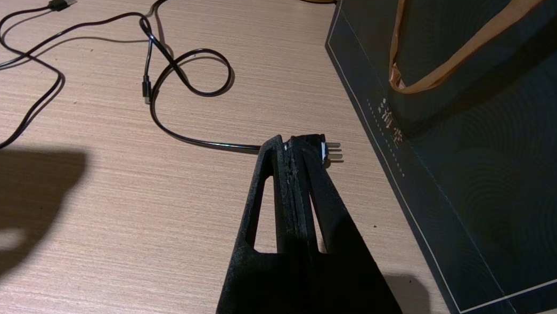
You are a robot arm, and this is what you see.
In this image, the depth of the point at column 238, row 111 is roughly 34.7 centimetres.
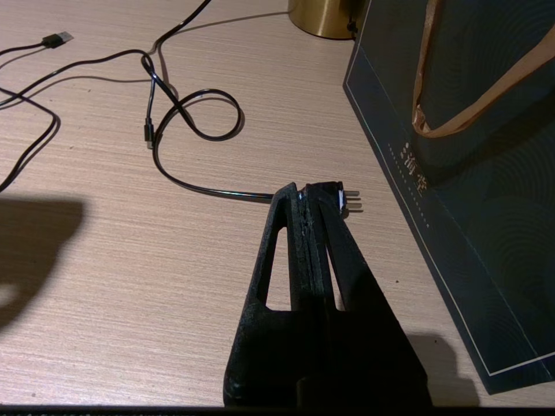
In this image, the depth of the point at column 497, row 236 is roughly 22.4 centimetres.
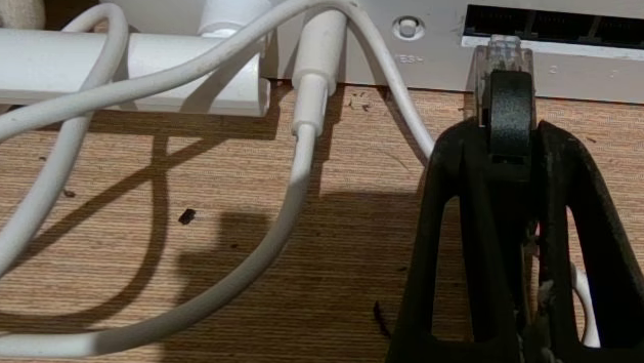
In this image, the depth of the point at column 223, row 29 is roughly 13.0 centimetres.
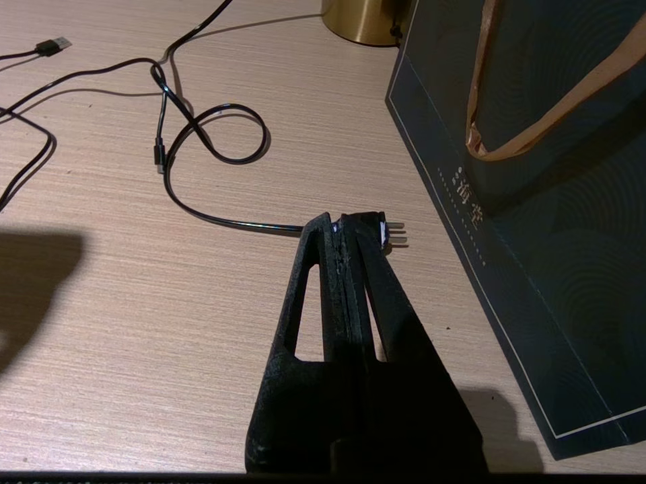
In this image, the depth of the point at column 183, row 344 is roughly 26.6 centimetres.
